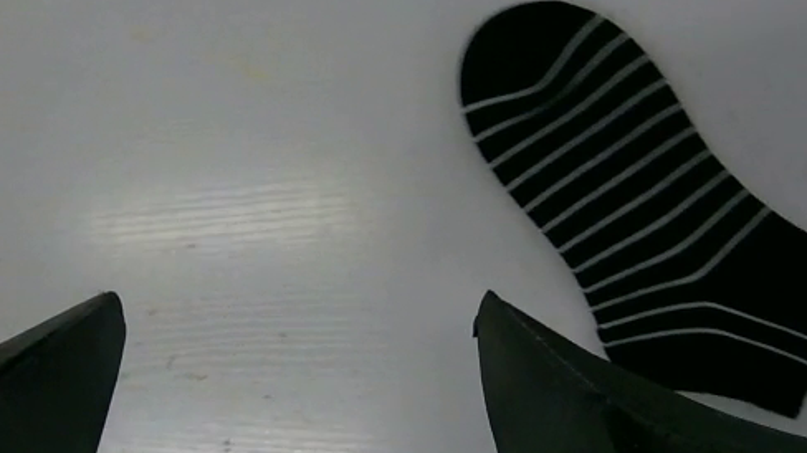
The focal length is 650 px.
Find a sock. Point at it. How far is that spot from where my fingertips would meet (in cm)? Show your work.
Where the fingertips would meet: pixel (297, 313), depth ~ 14.9 cm
Sock: pixel (706, 290), depth ~ 26.6 cm
Forward = object depth - fingertip depth = 26.6 - 14.9 = 11.7 cm
Right of the fingertips ~ 16.5 cm
Down from the fingertips ~ 0.5 cm
Total distance = sqrt(forward**2 + right**2 + down**2) = sqrt(11.7**2 + 16.5**2 + 0.5**2) = 20.2 cm
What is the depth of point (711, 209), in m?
0.268
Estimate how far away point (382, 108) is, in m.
0.314
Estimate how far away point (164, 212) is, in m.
0.343
